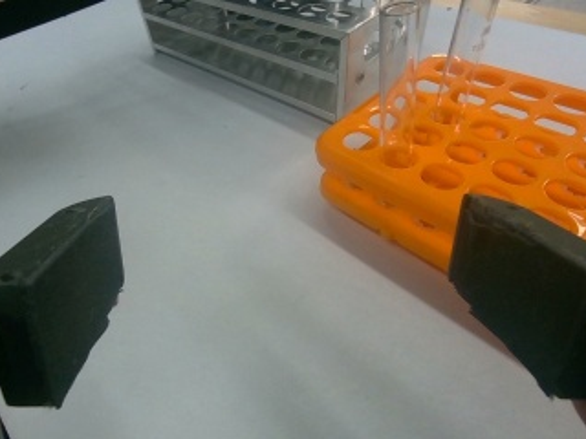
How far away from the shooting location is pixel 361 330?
0.190 meters

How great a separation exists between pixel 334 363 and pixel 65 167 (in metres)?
0.237

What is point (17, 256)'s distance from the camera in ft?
0.216

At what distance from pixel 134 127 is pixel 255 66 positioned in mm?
110

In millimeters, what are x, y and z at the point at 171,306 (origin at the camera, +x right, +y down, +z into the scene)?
(-63, 45, 200)

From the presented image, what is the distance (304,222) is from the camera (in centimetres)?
23.7

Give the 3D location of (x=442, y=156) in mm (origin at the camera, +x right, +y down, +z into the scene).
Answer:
(70, -30, 196)

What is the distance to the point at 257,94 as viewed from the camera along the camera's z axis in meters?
0.338

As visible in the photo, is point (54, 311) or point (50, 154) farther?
point (50, 154)

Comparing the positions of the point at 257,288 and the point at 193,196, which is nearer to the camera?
the point at 257,288

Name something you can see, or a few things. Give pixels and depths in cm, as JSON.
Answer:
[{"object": "metal rack", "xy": [273, 46], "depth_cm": 29.8}, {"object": "orange rack", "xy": [530, 138], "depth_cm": 20.3}]

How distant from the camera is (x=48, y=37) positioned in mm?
449

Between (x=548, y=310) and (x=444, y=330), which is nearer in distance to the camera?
(x=548, y=310)

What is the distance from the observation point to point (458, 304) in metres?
0.198

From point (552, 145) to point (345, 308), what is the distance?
0.408ft

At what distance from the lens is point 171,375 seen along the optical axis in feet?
0.576

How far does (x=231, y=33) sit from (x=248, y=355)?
0.833 feet

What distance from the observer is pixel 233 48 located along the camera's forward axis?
1.097ft
